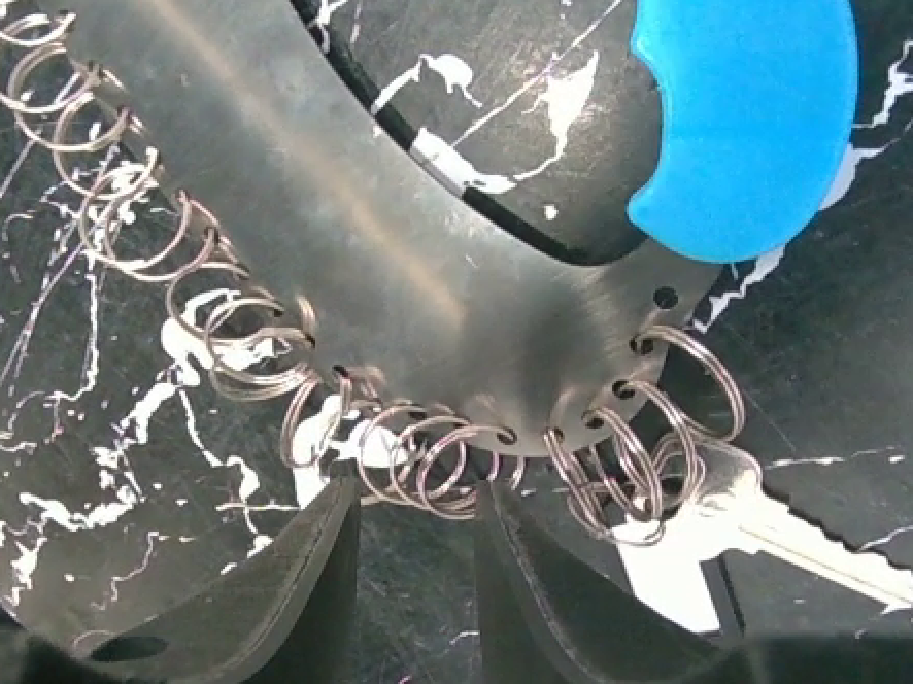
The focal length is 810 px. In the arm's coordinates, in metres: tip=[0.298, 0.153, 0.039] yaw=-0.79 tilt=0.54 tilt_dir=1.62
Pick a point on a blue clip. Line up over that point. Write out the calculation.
Blue clip: pixel (745, 33)
Going straight down, the gripper lands at: (463, 434)
Error right in the image ≈ 0.041 m
Error up in the image ≈ 0.079 m
Image right, in the arm's axes = (cos(yaw), sin(yaw)) = (cos(-0.79), sin(-0.79)) = (0.704, -0.710)
Image up, in the arm's axes = (-sin(yaw), cos(yaw)) = (0.710, 0.704)
Move = error right * image right + error up * image up = 0.041 * (0.704, -0.710) + 0.079 * (0.710, 0.704) = (0.085, 0.027) m
Target = tip + move = (0.298, 0.153) + (0.085, 0.027) = (0.383, 0.180) m
Length of the move = sqrt(0.085^2 + 0.027^2) = 0.089 m
Lined up before the move (within 0.02 m)? 0.089 >= 0.02, so no
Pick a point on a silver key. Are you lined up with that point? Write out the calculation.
Silver key: pixel (726, 516)
Going straight down, the gripper lands at: (463, 434)
Error right in the image ≈ 0.053 m
Error up in the image ≈ -0.005 m
Image right, in the arm's axes = (cos(yaw), sin(yaw)) = (cos(-0.79), sin(-0.79)) = (0.704, -0.710)
Image up, in the arm's axes = (-sin(yaw), cos(yaw)) = (0.710, 0.704)
Move = error right * image right + error up * image up = 0.053 * (0.704, -0.710) + (-0.005) * (0.710, 0.704) = (0.034, -0.041) m
Target = tip + move = (0.298, 0.153) + (0.034, -0.041) = (0.332, 0.112) m
Length of the move = sqrt(0.034^2 + (-0.041)^2) = 0.053 m
Lined up (within 0.02 m)? 0.053 >= 0.02, so no
